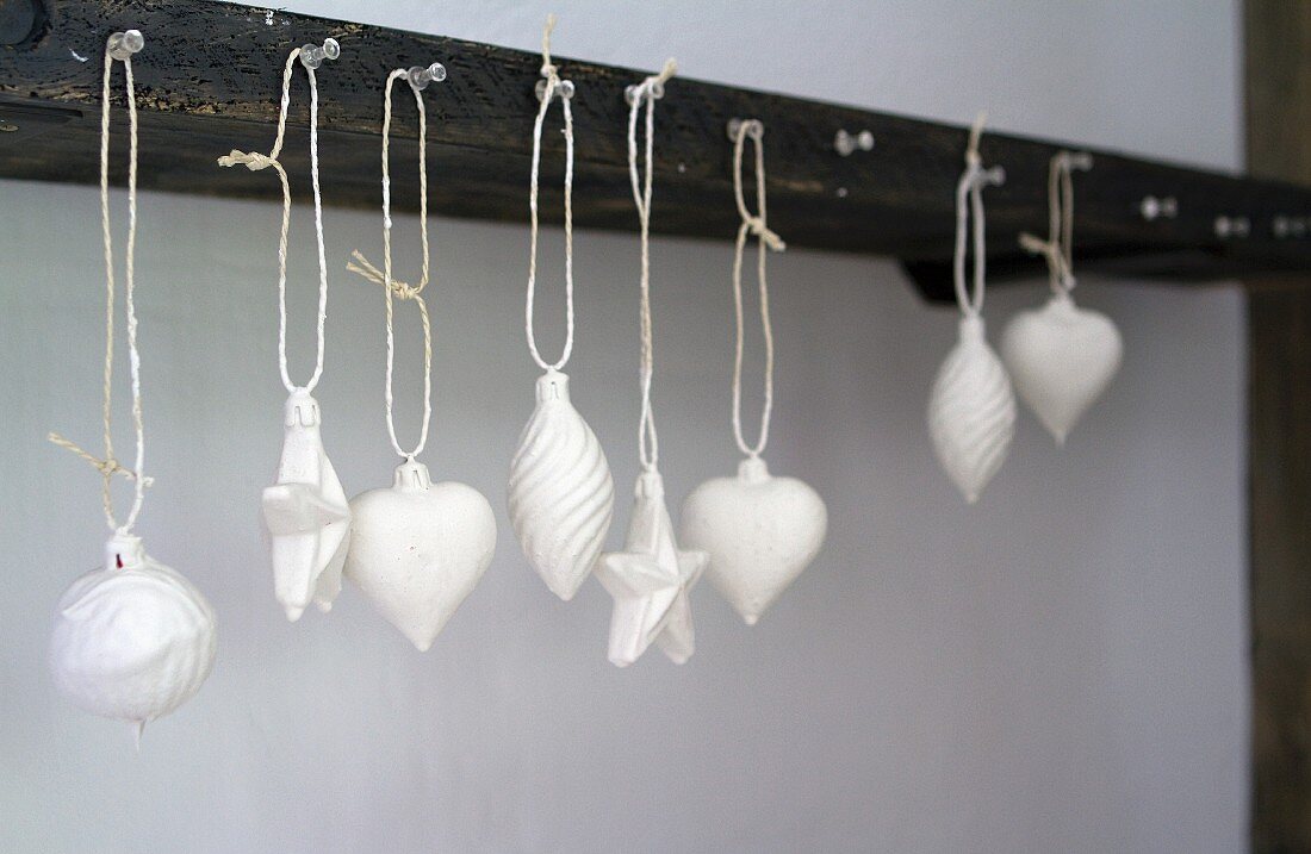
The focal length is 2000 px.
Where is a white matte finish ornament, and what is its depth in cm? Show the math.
Location: (305, 515)
Endpoints: (303, 392), (303, 612)
Apparent span = 612 - 392 = 220 px
Real span ~ 6.8 cm
Depth = focal length * real span / apparent span = 2000 * 6.8 / 220 = 61.8 cm
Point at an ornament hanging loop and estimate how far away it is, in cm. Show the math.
Location: (644, 216)
Endpoints: (647, 79), (647, 472)
Apparent span = 472 - 79 = 393 px
Real span ~ 13.7 cm
Depth = focal length * real span / apparent span = 2000 * 13.7 / 393 = 69.7 cm
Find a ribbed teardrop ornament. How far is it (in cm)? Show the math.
Location: (560, 490)
Endpoints: (552, 369), (565, 600)
Apparent span = sqrt((565 - 552)**2 + (600 - 369)**2) = 231 px
Real span ~ 7.6 cm
Depth = focal length * real span / apparent span = 2000 * 7.6 / 231 = 65.8 cm
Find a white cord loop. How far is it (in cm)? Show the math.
Location: (130, 290)
Endpoints: (118, 529), (122, 35)
Apparent span = sqrt((122 - 118)**2 + (529 - 35)**2) = 494 px
Real span ~ 14.8 cm
Depth = focal length * real span / apparent span = 2000 * 14.8 / 494 = 59.9 cm
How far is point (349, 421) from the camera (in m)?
0.808
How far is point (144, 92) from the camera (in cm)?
59.7
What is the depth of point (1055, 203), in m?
0.844
